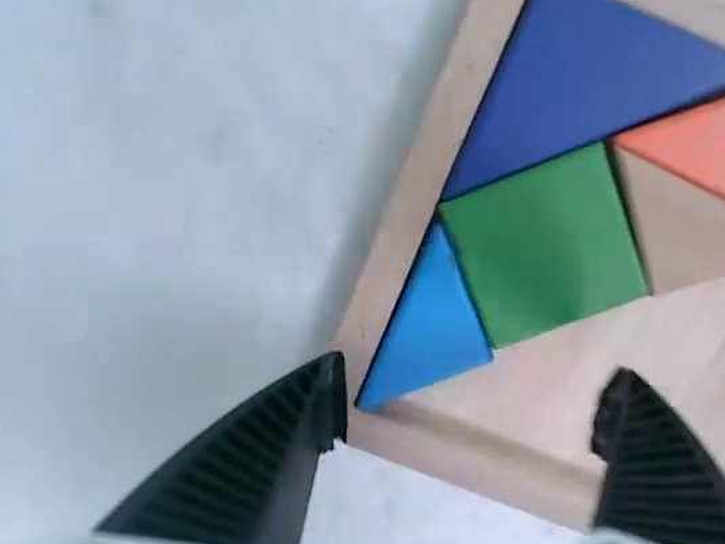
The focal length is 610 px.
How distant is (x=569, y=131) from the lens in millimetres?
142

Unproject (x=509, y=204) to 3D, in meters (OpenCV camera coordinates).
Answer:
(0.035, -0.016, 0.145)

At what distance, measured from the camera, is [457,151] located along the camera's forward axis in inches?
5.76

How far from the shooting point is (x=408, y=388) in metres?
0.160

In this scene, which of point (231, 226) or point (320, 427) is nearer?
point (320, 427)

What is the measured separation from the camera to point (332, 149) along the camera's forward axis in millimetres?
156

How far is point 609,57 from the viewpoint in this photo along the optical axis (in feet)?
0.454

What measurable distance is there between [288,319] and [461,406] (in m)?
0.053

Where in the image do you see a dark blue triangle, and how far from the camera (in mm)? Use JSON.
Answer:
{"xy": [598, 76], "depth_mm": 140}

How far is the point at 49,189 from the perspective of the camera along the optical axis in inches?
6.40

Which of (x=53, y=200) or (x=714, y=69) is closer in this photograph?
(x=714, y=69)

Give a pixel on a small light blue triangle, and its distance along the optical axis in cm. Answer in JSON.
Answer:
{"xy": [431, 317], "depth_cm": 15.4}

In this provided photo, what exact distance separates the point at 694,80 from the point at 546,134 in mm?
34

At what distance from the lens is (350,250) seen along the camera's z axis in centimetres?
16.2

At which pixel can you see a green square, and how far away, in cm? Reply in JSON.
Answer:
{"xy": [544, 243], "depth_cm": 14.6}

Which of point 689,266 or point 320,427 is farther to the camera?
point 689,266

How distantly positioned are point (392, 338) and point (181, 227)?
0.063 meters

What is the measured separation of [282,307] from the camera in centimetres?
16.7

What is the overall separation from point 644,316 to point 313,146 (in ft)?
0.308

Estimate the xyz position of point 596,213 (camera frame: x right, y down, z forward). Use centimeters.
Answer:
(5.4, -1.4, 14.3)

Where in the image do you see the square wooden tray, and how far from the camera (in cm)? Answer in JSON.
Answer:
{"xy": [434, 135], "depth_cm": 14.6}
